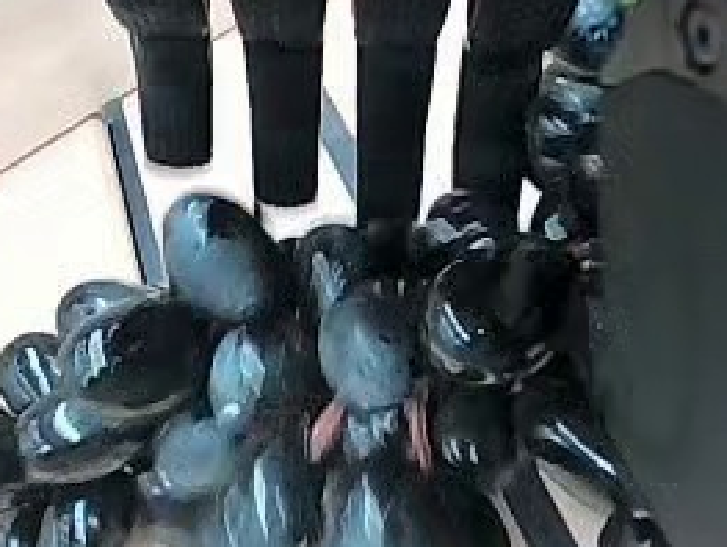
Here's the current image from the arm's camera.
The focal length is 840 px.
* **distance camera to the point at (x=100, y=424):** 0.166 meters
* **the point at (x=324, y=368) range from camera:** 0.165 meters
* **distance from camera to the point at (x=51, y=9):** 0.266 meters
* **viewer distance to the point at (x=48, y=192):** 0.285 meters
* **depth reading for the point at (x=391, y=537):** 0.151 meters
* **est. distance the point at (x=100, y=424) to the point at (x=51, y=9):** 0.162 meters
